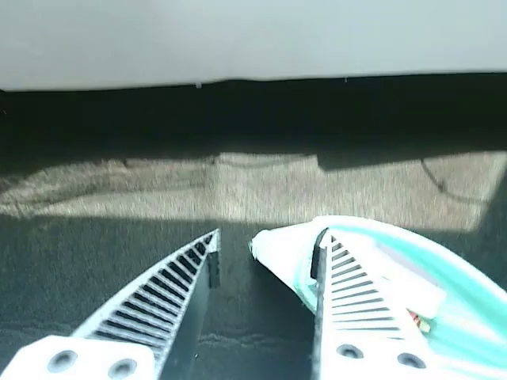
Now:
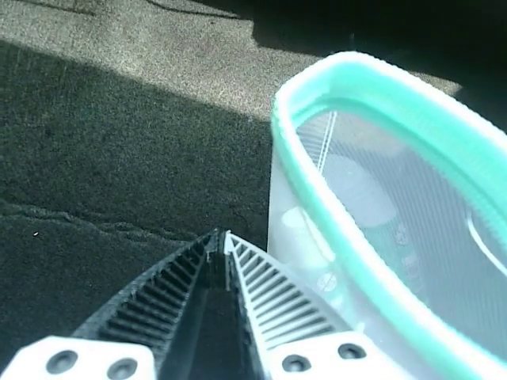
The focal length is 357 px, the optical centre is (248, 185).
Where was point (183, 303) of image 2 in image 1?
on the gripper
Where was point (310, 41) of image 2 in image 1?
[363, 157]
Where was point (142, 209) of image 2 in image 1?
[268, 320]
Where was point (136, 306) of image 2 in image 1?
on the gripper
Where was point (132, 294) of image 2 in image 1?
on the gripper
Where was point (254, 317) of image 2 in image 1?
on the gripper
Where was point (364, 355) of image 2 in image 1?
on the gripper
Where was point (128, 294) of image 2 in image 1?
on the gripper
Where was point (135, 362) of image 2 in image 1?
on the gripper
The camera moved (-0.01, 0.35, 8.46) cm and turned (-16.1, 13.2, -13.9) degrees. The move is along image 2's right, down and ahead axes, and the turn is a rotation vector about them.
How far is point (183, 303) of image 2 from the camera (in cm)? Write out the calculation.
In image 1: it moves with the camera, so can't triangulate
Depth: about 10.4 cm
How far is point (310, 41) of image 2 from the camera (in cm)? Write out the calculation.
In image 1: (363, 157)
Lens distortion: small
With the camera's turn undone = (363, 157) rotated by (16.1, -13.2, 13.9) degrees = (297, 75)
Shift in y = 75 - 41 = 34 px
Pixels from centre = 75 - 185 = -110 px
Depth = (focal length * move down - pixels from centre * move ahead) / shift = (357 * 0.35 - (-110) * 8.46) / 34 = (124.95 - (-930.6)) / 34 = 1055.55 / 34 = 31.0 cm
